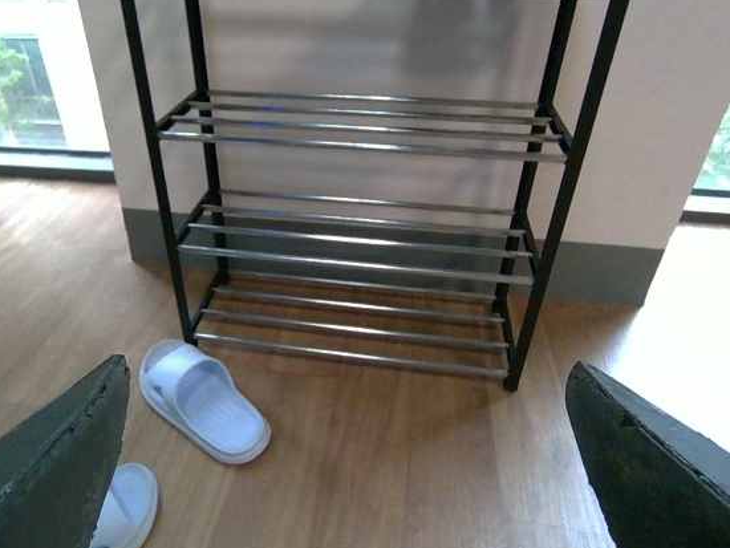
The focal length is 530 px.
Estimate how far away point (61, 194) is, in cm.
132.6
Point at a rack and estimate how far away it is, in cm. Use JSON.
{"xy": [345, 296], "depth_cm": 97.0}
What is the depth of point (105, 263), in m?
1.069
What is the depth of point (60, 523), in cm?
7.6
